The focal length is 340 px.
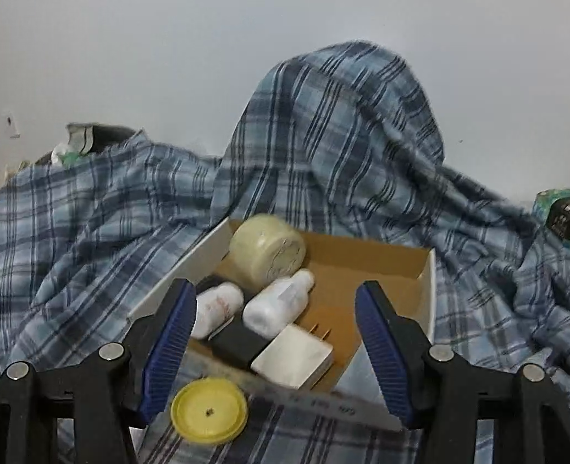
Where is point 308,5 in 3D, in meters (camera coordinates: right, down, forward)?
(0.037, -0.325, 0.410)

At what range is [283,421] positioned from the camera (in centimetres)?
22.6

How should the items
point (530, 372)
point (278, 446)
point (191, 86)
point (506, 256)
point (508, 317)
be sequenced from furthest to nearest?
point (191, 86) → point (506, 256) → point (508, 317) → point (278, 446) → point (530, 372)

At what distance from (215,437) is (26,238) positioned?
35.8 centimetres

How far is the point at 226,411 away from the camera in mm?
225

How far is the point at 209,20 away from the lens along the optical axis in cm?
45.7

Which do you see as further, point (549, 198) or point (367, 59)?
point (549, 198)

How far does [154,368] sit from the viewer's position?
0.248ft

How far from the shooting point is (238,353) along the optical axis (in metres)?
0.248

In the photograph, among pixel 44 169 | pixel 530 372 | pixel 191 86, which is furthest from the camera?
pixel 191 86

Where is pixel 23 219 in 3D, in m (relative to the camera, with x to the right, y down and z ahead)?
(-0.369, -0.007, 0.373)

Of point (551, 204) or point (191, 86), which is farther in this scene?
point (191, 86)

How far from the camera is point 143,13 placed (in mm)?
473

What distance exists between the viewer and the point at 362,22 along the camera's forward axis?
405 millimetres

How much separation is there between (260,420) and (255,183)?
0.269 metres

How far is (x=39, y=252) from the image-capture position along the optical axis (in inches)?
13.72

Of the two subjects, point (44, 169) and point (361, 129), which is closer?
point (361, 129)

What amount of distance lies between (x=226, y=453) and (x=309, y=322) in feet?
0.477

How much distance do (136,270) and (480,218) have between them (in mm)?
399

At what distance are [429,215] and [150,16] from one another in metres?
0.554

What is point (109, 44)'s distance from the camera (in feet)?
1.713

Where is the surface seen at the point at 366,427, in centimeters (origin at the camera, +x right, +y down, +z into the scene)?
(6.1, 14.5, 21.5)

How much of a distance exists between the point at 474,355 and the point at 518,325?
0.223 feet
